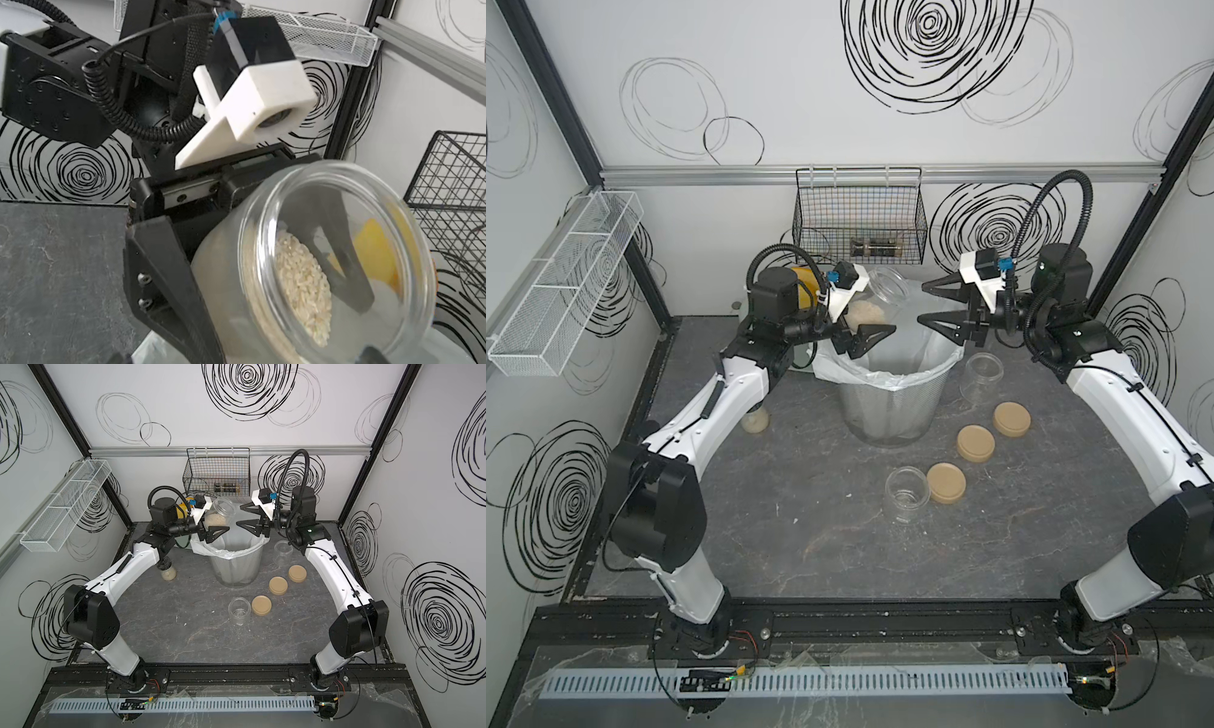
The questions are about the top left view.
Q: Estimate the distance between the camera and the spot at pixel (35, 78). (Unit: m) Number only.
A: 0.245
Q: Please report the distance between the lens and the spot at pixel (37, 55). (Unit: m) Number only.
A: 0.238
Q: please estimate depth for the spot at pixel (334, 19)
(Unit: m) Number only.
A: 0.712
Q: In this picture, how far from the camera is the spot at pixel (216, 333) in m? Number only.
A: 0.169
Q: How far away from the viewer does the spot at pixel (213, 202) sit in m? Number only.
A: 0.221
